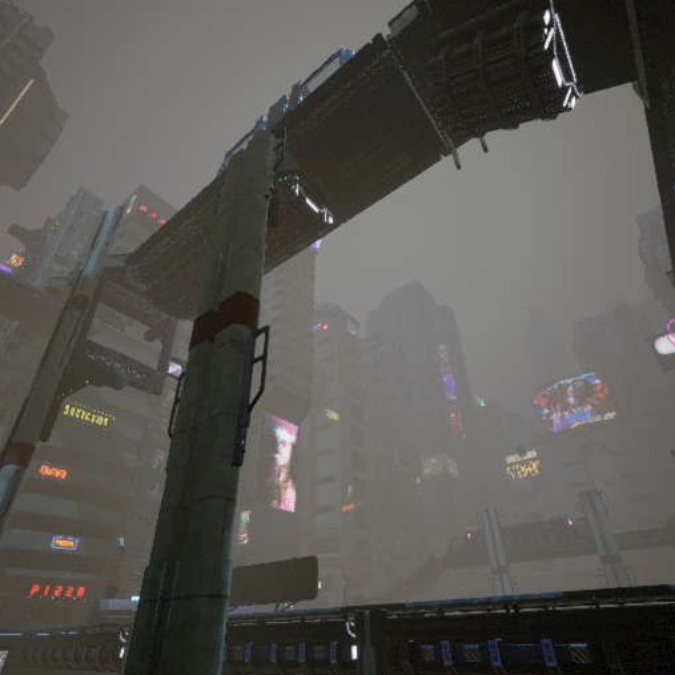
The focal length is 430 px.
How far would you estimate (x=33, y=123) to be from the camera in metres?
60.2

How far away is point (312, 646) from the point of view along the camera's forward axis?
1362 centimetres

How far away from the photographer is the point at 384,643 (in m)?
12.3

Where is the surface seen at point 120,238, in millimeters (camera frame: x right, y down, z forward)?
(-28438, -12698, 56704)

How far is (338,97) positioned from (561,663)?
65.2 feet

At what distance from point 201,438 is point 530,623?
30.2 ft

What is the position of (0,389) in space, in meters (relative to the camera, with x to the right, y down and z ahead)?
(-31.98, 5.02, 40.24)

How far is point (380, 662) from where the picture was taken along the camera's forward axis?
1205 centimetres

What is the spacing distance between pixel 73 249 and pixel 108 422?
22155mm

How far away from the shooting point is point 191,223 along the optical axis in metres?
22.5

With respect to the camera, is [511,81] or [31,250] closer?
[511,81]

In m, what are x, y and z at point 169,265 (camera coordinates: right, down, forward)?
(-9.48, -3.97, 24.32)

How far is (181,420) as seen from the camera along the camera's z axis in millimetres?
10426

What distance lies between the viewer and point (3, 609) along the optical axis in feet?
115

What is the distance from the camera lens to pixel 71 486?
40.3 m

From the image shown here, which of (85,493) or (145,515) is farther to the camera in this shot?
(145,515)

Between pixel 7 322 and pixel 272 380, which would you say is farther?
pixel 272 380

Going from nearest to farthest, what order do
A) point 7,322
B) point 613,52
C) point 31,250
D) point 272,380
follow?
point 613,52
point 7,322
point 31,250
point 272,380

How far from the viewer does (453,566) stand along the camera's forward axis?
64.4 m

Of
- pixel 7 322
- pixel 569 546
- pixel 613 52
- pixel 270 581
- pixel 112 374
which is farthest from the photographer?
pixel 569 546

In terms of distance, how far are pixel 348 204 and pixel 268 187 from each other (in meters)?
7.75

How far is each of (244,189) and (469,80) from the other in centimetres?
841

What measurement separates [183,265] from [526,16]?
1826 cm
